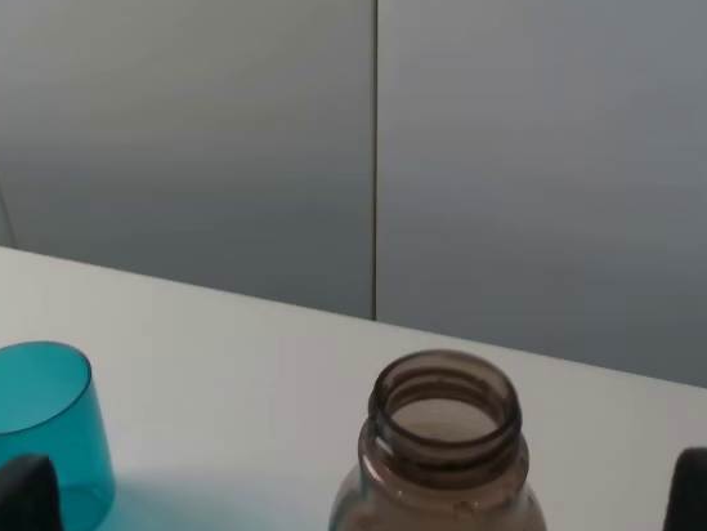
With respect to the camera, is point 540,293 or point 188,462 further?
point 540,293

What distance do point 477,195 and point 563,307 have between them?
119 millimetres

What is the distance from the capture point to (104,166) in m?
0.75

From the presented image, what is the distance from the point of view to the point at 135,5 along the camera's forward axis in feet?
2.10

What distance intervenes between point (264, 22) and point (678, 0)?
0.29 metres

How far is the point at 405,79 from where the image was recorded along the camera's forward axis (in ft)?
1.94

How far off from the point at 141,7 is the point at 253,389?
33.7 centimetres

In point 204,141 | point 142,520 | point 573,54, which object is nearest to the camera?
point 142,520

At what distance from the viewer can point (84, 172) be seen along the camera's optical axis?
30.13 inches

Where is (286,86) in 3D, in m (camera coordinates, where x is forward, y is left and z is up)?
(0.634, 0.054, 0.144)

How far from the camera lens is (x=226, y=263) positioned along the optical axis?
76.9 centimetres

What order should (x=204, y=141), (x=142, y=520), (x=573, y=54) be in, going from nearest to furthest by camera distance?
(x=142, y=520), (x=573, y=54), (x=204, y=141)

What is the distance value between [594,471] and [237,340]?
24.4 centimetres

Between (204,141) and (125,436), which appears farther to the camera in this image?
(204,141)

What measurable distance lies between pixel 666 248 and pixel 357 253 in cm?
25.6

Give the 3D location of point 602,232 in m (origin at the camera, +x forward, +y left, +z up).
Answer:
(0.597, -0.187, 0.025)

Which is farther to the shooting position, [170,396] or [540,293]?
[540,293]

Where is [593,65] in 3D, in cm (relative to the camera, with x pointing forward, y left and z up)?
(53.3, -16.0, 13.4)

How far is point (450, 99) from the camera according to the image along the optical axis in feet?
1.92

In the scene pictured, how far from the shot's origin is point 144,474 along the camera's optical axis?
0.45m

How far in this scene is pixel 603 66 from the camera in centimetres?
53.1

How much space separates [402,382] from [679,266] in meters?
0.43

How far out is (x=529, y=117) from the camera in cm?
57.0
